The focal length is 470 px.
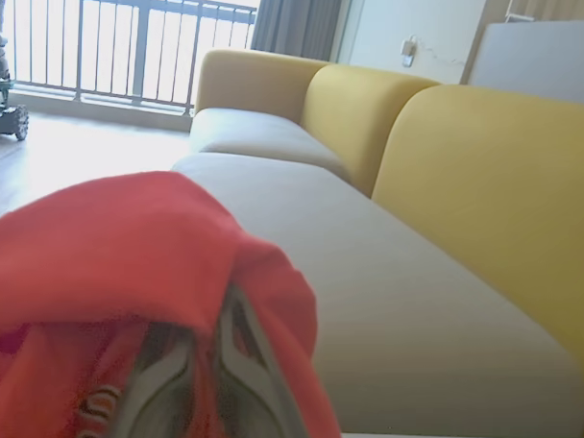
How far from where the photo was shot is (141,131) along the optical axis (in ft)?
11.209

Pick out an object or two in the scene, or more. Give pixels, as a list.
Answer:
- garment (19, 305)

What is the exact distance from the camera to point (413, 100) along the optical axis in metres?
1.598

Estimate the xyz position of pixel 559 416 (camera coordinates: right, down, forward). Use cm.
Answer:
(38.7, 29.0, 73.5)

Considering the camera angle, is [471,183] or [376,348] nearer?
[376,348]

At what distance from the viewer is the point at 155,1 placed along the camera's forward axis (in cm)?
349.2

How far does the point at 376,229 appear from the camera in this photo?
3.548 ft

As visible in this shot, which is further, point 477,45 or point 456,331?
point 477,45

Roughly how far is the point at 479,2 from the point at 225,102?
139.5 cm

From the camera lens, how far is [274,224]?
3.194ft

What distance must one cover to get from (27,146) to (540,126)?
2421 mm

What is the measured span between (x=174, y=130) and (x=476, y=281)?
303.4 cm

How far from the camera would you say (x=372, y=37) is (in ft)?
9.302

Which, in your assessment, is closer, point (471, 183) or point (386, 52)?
point (471, 183)

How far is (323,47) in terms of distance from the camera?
3.613 m

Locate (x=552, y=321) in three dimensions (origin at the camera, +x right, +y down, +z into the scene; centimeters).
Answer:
(43.9, 17.7, 87.5)

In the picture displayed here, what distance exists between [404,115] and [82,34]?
9.485 ft

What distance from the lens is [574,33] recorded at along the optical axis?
4.668ft
